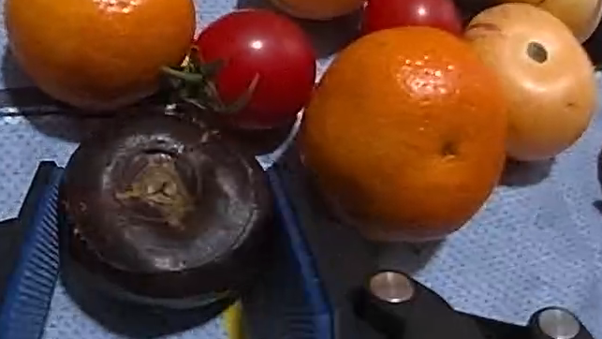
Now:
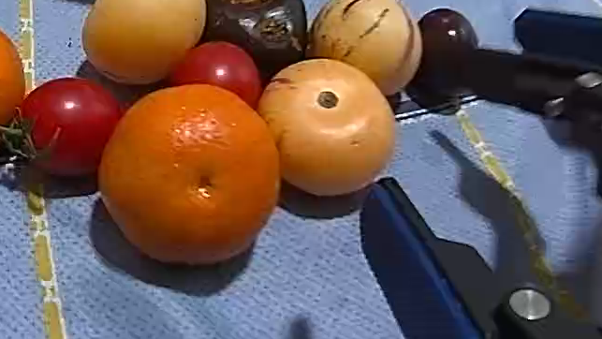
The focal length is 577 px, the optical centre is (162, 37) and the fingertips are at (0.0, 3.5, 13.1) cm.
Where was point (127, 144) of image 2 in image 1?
[357, 99]
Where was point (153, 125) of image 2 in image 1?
[391, 76]
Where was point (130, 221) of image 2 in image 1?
[347, 192]
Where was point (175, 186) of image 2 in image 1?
[418, 154]
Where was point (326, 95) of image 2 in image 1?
[534, 46]
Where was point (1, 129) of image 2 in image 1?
[172, 73]
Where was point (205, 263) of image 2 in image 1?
[424, 243]
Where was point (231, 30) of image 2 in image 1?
out of view
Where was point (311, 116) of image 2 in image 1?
[521, 70]
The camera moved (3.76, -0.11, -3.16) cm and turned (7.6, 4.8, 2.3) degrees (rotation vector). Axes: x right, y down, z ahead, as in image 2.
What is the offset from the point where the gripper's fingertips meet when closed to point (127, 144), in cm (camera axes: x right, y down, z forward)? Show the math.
In image 1: (357, 99)
Lens distortion: small
Corrected for the turn = (357, 99) rotated by (-7.6, -4.8, -2.3) degrees = (312, 168)
Disparity in x = 312 - 127 = 185 px
Pixels from centre = 312 - 162 = 150 px
Depth = (focal length · move right - pixels from centre · move ahead) / disparity = (577 · 3.76 - 150 · (-3.16)) / 185 = (2169.52 - (-474)) / 185 = 2643.52 / 185 = 14.3 cm
Right of the camera = (x - centre x) · depth / focal length = (127 - 162) · 14.3 / 577 = -0.9 cm
Down from the camera = (y - centre y) · depth / focal length = (144 - 37) · 14.3 / 577 = 2.7 cm
From the fingertips = (right, down, depth) - fingertips = (-0.9, 2.7, 14.3) - (0.0, 3.5, 13.1) = (-0.9, -0.8, 1.2) cm
Would closing now pinch that exact spot? maybe
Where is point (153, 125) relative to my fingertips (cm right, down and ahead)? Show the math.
In image 1: (391, 76)
Lens distortion: large, but it mostly cancels out here
Corrected for the turn = (391, 76) rotated by (-7.6, -4.8, -2.3) degrees = (343, 144)
Disparity in x = 343 - 153 = 190 px
Pixels from centre = 343 - 162 = 181 px
Depth = (focal length · move right - pixels from centre · move ahead) / disparity = (577 · 3.76 - 181 · (-3.16)) / 190 = (2169.52 - (-571.96)) / 190 = 2741.48 / 190 = 14.4 cm
Right of the camera = (x - centre x) · depth / focal length = (153 - 162) · 14.4 / 577 = -0.2 cm
Down from the camera = (y - centre y) · depth / focal length = (125 - 37) · 14.4 / 577 = 2.2 cm
From the fingertips = (right, down, depth) - fingertips = (-0.2, 2.2, 14.4) - (0.0, 3.5, 13.1) = (-0.2, -1.3, 1.3) cm
Would closing now pinch that exact spot? no
